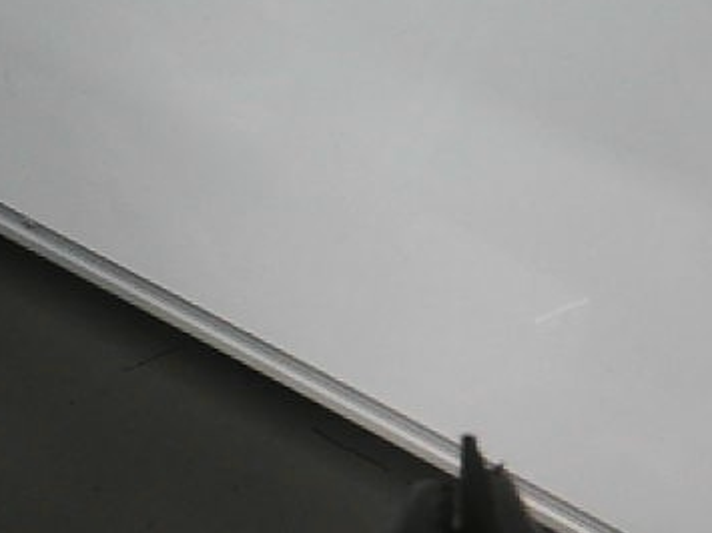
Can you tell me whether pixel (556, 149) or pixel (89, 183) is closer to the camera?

pixel (556, 149)

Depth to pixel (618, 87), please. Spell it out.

thirty-seven centimetres

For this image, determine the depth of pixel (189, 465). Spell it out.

one hundred twenty-two centimetres

